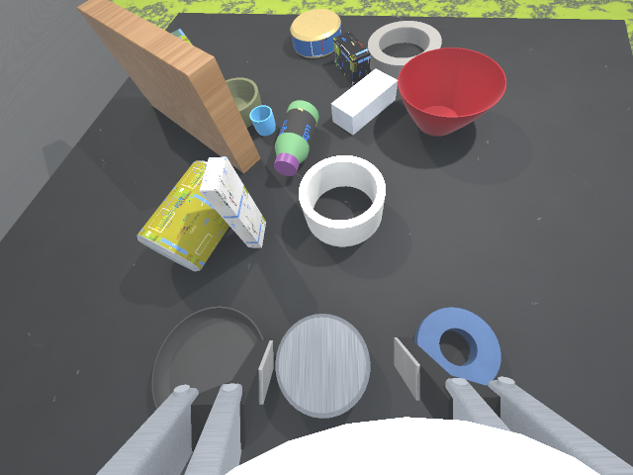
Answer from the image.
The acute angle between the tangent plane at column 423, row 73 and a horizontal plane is 62 degrees.
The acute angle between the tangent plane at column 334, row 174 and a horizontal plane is 90 degrees.
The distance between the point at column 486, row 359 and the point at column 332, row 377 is 13.5 cm.
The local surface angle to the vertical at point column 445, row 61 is 25 degrees.
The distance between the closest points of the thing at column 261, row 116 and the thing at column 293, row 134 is 2.1 cm.
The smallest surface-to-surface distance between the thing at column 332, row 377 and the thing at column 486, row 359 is 4.5 cm.
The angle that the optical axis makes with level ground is 64 degrees.
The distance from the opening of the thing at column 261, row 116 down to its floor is 2.1 cm.
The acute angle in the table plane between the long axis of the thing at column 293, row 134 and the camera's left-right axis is 77 degrees.
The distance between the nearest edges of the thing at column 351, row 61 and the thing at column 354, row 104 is 2.2 cm.
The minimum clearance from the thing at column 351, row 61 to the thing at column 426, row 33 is 1.3 cm.
